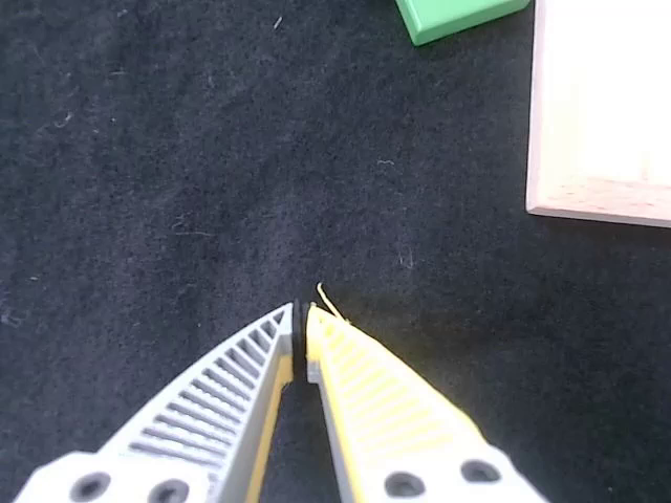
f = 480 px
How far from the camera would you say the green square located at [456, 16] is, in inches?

The depth is 5.5 inches.

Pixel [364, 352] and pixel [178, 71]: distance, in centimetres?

The distance is about 10.1 centimetres.

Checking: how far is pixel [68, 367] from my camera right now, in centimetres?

13.7 centimetres.

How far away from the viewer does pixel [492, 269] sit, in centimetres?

I'd say 13.8 centimetres.

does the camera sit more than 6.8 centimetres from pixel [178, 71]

yep

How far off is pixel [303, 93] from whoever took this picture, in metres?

That's 0.144 metres.

